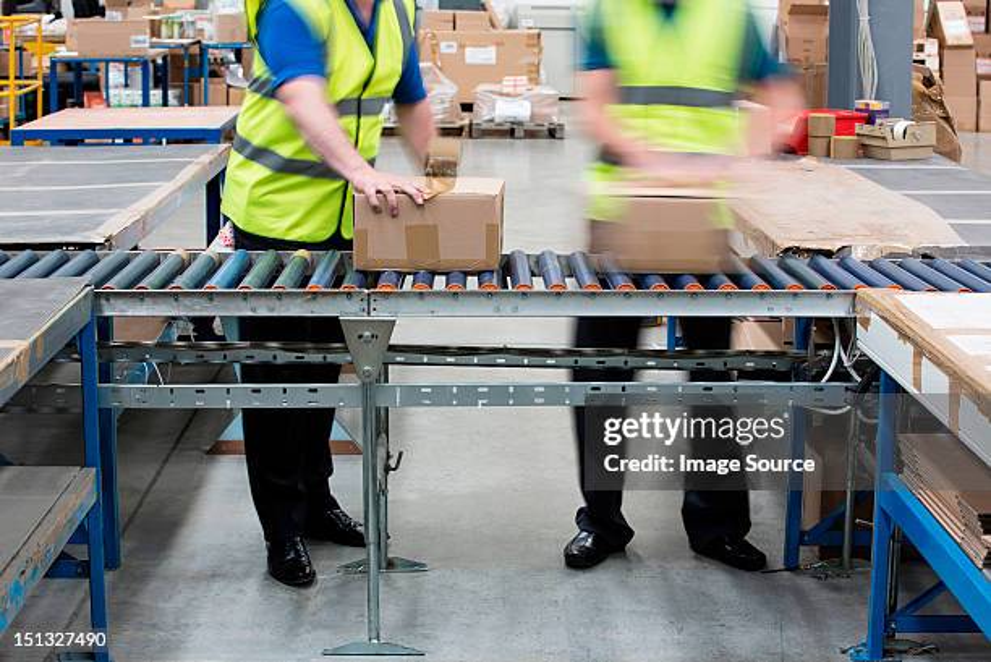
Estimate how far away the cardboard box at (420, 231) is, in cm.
357.2
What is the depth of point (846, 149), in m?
5.926
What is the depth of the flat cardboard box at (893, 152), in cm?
585.5
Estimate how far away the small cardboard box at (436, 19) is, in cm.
1487.5
